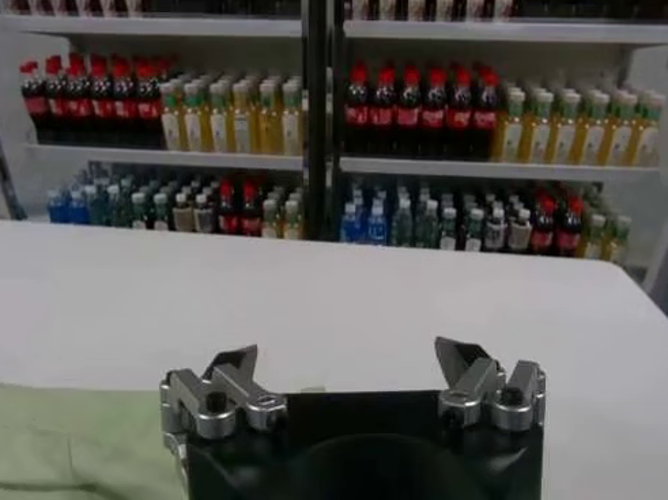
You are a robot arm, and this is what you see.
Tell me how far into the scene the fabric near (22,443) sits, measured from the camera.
approximately 13.3 inches
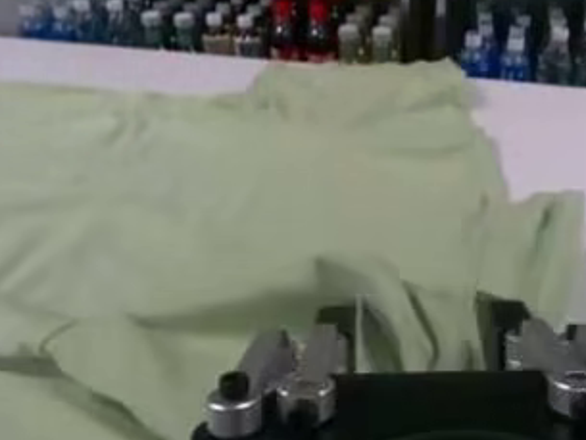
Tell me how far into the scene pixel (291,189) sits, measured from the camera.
approximately 15.6 inches
